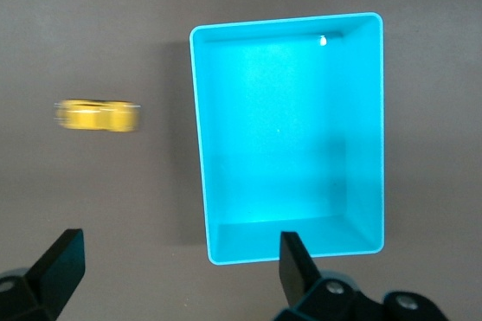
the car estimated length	13 cm
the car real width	5 cm
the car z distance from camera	51 cm
